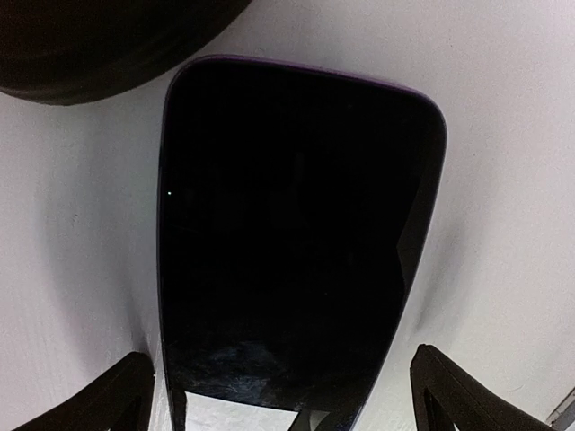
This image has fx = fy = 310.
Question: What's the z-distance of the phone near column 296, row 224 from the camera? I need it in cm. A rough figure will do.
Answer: 9

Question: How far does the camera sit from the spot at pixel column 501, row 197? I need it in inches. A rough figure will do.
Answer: 4

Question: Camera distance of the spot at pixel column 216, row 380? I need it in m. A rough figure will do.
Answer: 0.10

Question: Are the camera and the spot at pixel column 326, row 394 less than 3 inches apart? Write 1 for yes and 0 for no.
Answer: 0

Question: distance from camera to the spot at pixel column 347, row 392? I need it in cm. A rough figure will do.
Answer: 11

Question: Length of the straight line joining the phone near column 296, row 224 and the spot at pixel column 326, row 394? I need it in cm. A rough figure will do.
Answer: 7

